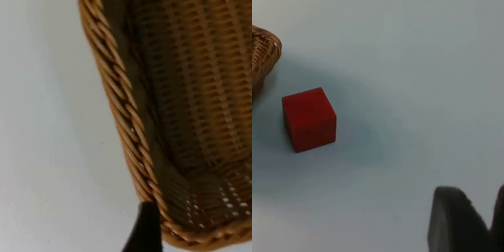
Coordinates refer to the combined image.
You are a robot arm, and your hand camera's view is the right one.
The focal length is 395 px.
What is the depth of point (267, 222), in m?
0.406
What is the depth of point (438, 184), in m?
0.435
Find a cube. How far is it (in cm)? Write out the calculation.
Location: (309, 119)
Edge pixels: (302, 91), (317, 147)
Size in the image = √((317 − 302)² + (147 − 91)²) = 58 px
Real size ≈ 6.7 cm
Distance from the camera = focal length × real size ÷ size in the image = 395 × 6.7 ÷ 58 = 45.6 cm
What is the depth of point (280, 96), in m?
0.524
